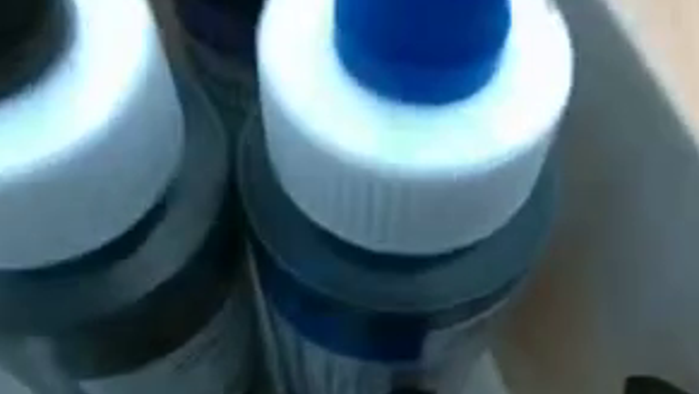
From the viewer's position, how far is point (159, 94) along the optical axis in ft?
0.23

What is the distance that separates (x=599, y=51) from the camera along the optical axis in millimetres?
94

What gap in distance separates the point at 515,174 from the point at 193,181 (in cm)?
3.4

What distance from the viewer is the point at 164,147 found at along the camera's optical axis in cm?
7.5

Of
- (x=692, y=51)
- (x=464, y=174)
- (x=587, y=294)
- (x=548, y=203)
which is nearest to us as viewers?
(x=464, y=174)

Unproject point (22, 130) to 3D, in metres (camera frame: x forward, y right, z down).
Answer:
(0.064, -0.025, -0.005)

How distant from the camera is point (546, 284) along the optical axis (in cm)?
12.3

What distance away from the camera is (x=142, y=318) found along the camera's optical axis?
83 mm

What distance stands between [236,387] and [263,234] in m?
0.05

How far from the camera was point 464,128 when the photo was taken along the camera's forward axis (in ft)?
0.20

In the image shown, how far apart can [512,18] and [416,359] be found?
0.133 ft

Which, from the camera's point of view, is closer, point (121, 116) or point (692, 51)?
point (121, 116)

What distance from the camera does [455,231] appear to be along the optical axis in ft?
0.23

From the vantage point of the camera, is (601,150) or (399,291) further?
(601,150)

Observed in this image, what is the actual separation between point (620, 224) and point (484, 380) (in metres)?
0.06

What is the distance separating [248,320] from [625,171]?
0.181 ft

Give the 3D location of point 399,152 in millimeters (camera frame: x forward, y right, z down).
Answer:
(62, 4, -3)

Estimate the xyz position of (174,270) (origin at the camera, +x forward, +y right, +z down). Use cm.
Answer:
(8.1, -1.7, 0.8)

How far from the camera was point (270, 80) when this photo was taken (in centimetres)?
6.5

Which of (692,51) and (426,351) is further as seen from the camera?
(692,51)

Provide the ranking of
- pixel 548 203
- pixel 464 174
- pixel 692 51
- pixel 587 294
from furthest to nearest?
pixel 692 51 → pixel 587 294 → pixel 548 203 → pixel 464 174

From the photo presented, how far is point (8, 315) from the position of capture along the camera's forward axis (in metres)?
0.08

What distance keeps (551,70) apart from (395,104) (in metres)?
0.01
